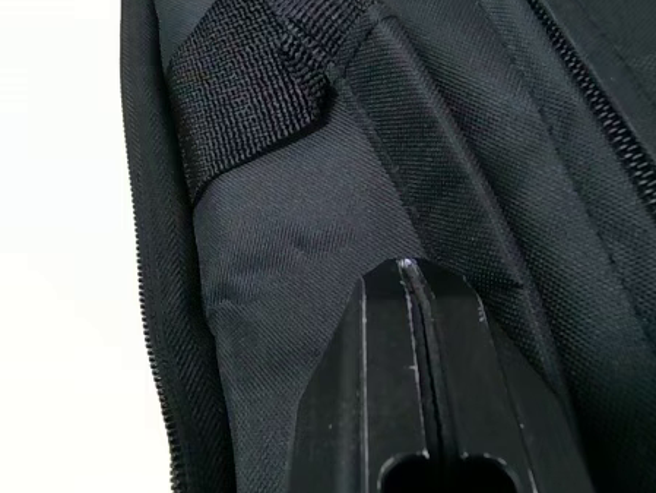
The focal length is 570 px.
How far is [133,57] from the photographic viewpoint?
5.79 inches

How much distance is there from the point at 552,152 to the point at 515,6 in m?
0.034

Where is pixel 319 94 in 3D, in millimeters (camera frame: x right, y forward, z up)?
(-2, 115, 31)

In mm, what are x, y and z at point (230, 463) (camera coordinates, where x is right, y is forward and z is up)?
(-16, 99, -37)

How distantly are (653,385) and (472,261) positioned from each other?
0.102 ft

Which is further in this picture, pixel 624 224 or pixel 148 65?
pixel 148 65

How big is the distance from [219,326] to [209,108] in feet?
0.162

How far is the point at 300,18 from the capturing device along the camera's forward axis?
117 millimetres

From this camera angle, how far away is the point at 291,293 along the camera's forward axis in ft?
0.352

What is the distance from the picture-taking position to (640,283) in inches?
3.14

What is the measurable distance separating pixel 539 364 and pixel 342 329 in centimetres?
2.9

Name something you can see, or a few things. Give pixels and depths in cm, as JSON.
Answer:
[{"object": "black handle strap", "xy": [271, 60], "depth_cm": 12.1}]

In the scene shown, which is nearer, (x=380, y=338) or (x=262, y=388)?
(x=380, y=338)

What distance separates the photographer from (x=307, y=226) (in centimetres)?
11.1

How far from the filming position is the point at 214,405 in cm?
10.3

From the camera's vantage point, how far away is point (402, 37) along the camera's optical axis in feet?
0.347

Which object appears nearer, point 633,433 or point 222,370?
point 633,433

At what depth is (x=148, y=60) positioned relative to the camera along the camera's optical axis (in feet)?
0.479
